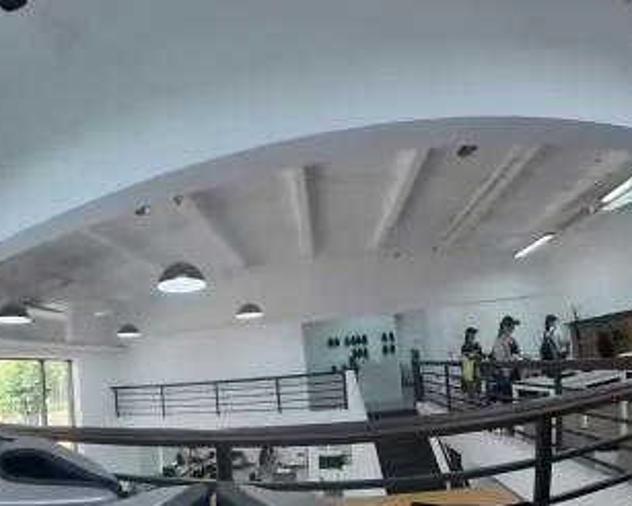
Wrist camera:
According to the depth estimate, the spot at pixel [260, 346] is 6.48 meters from the camera.
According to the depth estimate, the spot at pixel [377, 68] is 1.51 meters from the camera.
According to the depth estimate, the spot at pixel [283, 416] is 6.00 meters from the camera.
